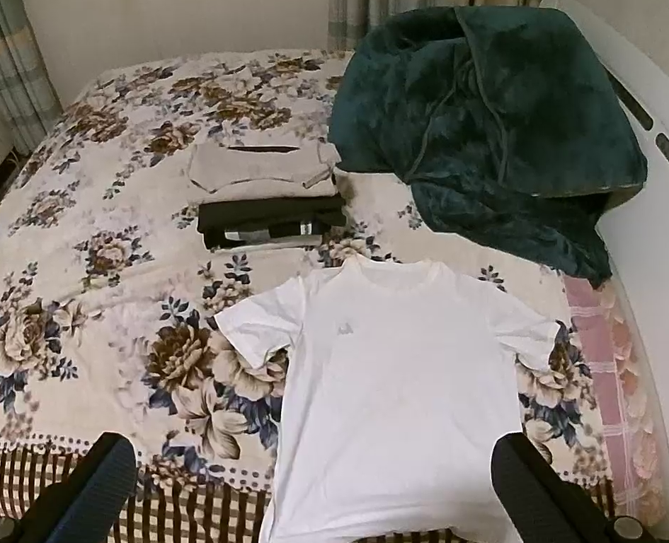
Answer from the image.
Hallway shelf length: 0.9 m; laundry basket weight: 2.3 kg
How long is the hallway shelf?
The hallway shelf is 0.9 m long.
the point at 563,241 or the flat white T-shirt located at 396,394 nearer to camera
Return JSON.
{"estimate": "flat white T-shirt located at 396,394"}
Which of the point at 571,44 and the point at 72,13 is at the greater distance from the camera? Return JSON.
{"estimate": "point at 72,13"}
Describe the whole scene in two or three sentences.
A bed is covered with a cream floral spread that has a checked band along the near edge. A white short-sleeved T-shirt is laid flat on it, with a pile of folded clothes beyond and a bunched dark green blanket at the upper right. Curtains hang in the background, and two dark gripper fingers show at the bottom corners.
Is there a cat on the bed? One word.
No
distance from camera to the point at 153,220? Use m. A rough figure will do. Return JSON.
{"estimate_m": 1.01}
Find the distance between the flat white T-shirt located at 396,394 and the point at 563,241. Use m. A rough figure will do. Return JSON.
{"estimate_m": 0.53}
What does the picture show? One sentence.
A white T-shirt lies spread out on a floral bedspread, with a stack of folded clothes and a dark green blanket behind it.
